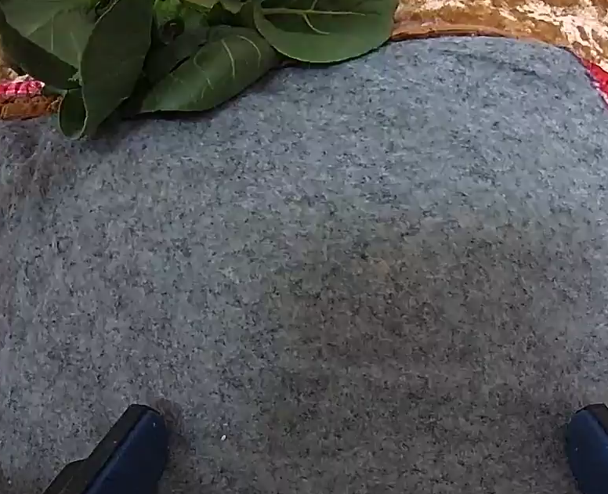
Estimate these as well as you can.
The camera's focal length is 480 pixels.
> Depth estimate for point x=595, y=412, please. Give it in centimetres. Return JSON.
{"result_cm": 8.7}
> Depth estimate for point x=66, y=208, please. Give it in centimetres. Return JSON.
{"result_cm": 13.6}
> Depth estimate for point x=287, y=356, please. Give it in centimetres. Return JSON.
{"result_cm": 11.3}
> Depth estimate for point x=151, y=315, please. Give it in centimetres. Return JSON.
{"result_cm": 12.0}
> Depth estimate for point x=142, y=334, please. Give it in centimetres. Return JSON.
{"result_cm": 11.8}
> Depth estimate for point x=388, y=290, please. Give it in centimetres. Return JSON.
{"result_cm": 11.6}
